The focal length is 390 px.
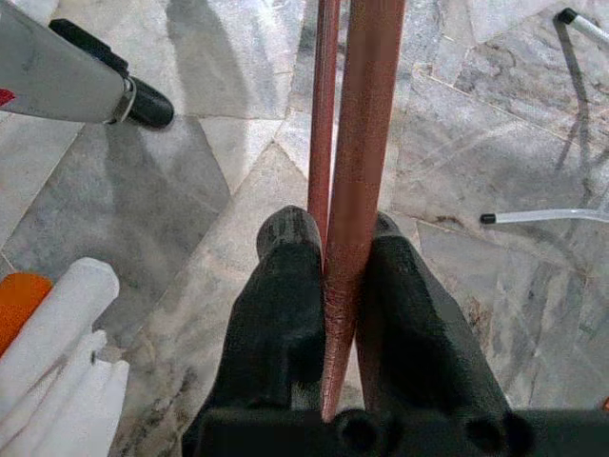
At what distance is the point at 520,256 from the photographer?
3.069ft

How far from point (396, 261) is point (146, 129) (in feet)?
2.334

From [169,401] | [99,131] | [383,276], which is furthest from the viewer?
[169,401]

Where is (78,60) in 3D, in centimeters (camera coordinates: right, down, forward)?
(-18.2, -13.2, 30.9)

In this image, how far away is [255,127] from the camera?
728 mm

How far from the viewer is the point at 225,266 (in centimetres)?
77.5

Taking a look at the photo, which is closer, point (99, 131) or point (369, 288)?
point (369, 288)

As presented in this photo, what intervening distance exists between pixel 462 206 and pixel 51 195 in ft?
2.709

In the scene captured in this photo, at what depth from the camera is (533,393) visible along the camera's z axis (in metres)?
1.047

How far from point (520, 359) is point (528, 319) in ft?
0.373

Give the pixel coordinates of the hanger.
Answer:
(366,113)

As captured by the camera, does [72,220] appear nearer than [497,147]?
Yes

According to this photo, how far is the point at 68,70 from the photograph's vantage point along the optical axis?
11.78 inches

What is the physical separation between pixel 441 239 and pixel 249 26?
594 millimetres

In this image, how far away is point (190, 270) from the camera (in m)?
0.764

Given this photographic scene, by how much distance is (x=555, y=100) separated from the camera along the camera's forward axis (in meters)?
0.860

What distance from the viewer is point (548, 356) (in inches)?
40.42

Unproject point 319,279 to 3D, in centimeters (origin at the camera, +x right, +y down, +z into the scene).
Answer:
(0.2, 1.0, 6.9)
